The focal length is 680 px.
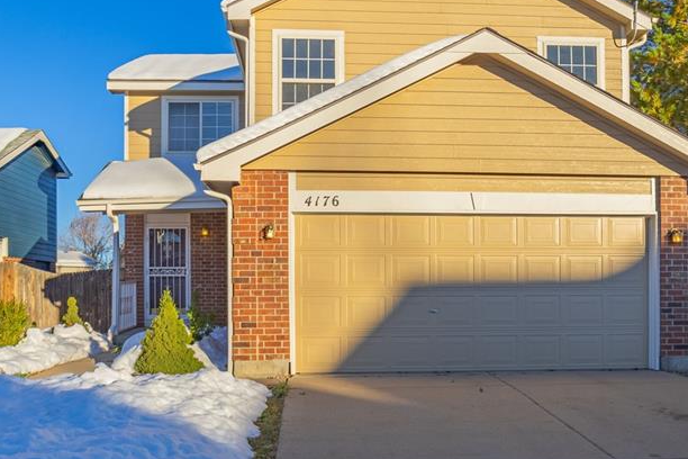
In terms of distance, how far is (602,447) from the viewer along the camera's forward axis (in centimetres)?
574

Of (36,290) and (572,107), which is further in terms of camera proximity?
(36,290)

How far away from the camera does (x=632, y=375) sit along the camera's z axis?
887cm

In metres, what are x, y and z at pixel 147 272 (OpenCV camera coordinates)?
(-4.00, 0.89, 14.42)

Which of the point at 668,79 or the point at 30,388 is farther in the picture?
the point at 668,79

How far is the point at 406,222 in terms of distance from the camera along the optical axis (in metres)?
9.17

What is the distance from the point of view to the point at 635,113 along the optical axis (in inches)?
350

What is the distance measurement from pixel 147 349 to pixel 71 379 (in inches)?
36.5

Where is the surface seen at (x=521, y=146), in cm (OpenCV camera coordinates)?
(243, -113, 909)

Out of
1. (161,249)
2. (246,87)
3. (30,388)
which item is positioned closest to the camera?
(30,388)

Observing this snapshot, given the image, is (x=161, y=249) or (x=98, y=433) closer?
(x=98, y=433)

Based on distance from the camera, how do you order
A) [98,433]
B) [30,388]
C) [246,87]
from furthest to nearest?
[246,87], [30,388], [98,433]

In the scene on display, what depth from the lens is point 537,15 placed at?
1188 cm

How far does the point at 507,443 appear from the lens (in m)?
5.89

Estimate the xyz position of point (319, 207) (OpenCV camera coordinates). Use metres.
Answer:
(-0.30, -0.29, 9.05)

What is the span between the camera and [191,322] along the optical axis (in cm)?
1089

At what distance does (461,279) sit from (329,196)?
2.11m

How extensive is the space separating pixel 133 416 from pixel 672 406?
5.53m

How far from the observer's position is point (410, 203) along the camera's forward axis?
9100 mm

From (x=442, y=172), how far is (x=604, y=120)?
241 centimetres

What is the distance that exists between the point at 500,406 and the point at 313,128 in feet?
13.8

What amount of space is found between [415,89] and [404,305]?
292 cm

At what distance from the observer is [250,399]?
753 centimetres
